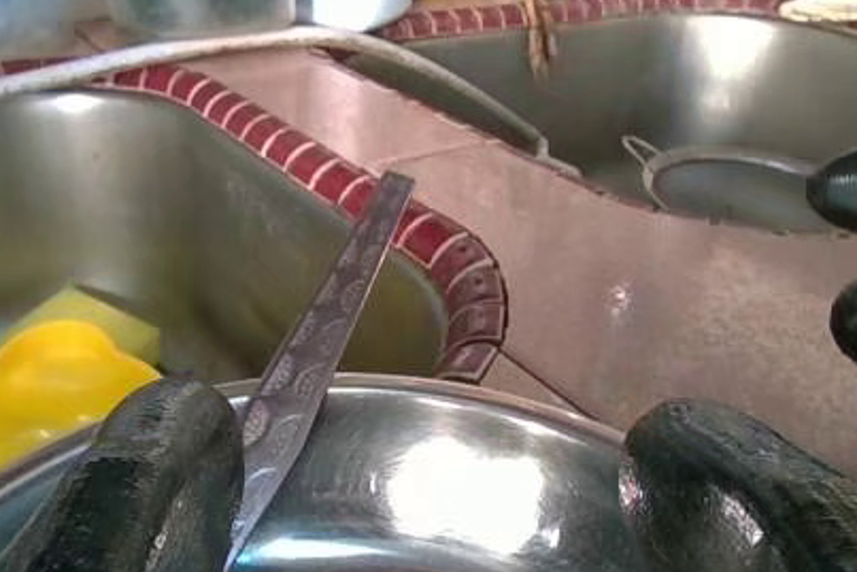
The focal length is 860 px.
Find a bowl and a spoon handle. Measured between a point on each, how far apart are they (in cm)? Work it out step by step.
Bowl: at (409, 513), depth ≈ 16.1 cm
Spoon handle: at (320, 328), depth ≈ 17.0 cm
Difference in the image plane ≈ 3.9 cm
Depth difference = 17.0 - 16.1 = 0.9 cm
Straight-line distance = sqrt(difference in the image plane^2 + depth difference^2) = sqrt(3.9^2 + 0.9^2) = 4.0 cm
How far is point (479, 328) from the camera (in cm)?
24.1
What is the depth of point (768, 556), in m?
0.07
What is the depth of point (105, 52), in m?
0.44
